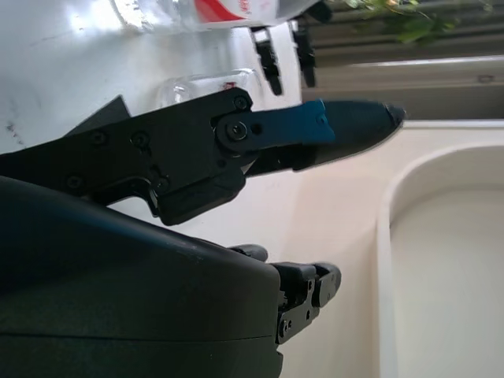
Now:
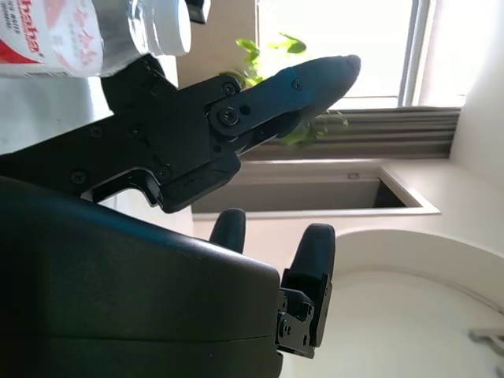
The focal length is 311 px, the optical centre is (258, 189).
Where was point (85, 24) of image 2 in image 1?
out of view
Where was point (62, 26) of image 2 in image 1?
out of view
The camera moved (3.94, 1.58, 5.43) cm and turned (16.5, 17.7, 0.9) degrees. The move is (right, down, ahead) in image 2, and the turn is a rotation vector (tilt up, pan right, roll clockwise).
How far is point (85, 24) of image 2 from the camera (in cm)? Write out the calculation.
Match in image 1: out of view, so can't triangulate
Estimated depth ≈ 15.6 cm
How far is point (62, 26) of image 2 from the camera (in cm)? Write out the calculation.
Match in image 1: out of view, so can't triangulate
Estimated depth ≈ 15.3 cm
